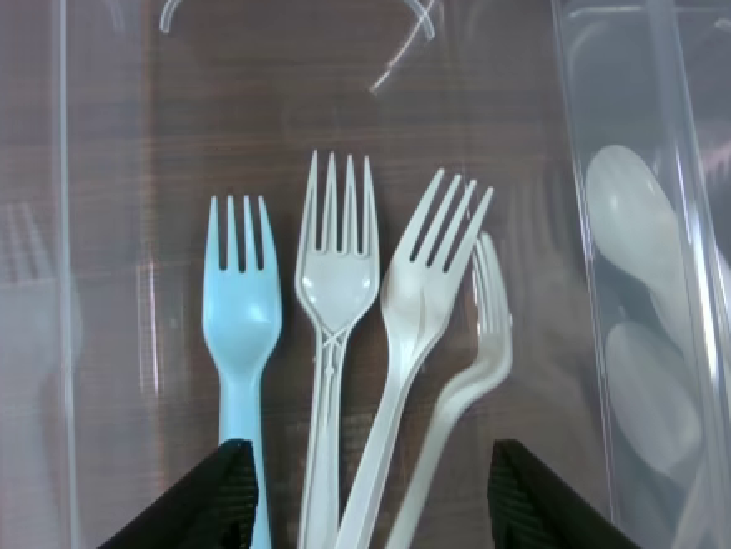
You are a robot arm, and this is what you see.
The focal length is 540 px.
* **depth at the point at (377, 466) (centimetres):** 18.9
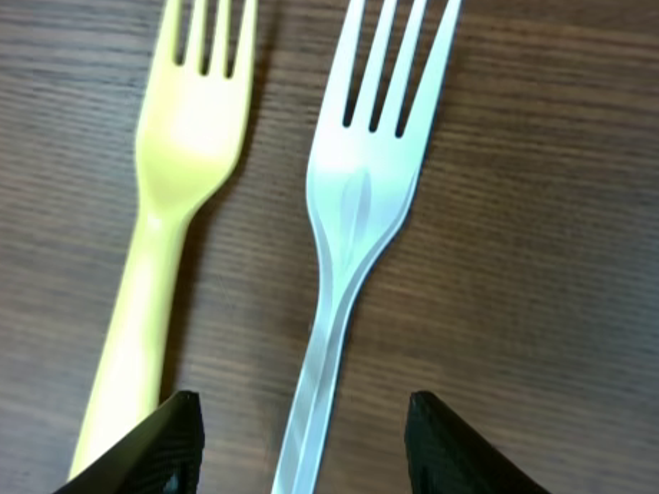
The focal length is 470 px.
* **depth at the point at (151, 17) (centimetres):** 11.5
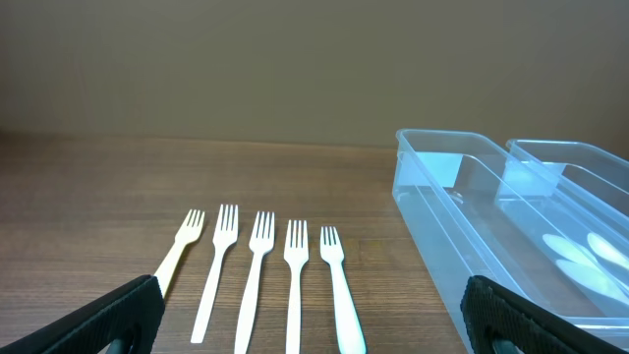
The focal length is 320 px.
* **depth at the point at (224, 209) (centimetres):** 42.1
